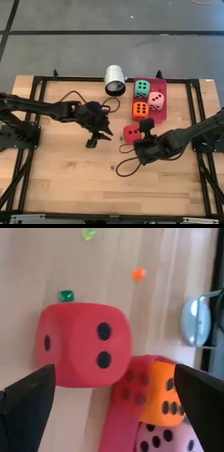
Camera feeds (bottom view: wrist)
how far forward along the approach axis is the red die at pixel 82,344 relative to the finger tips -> About 6.9 centimeters.
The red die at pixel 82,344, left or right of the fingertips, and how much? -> Left 2.5 centimeters.
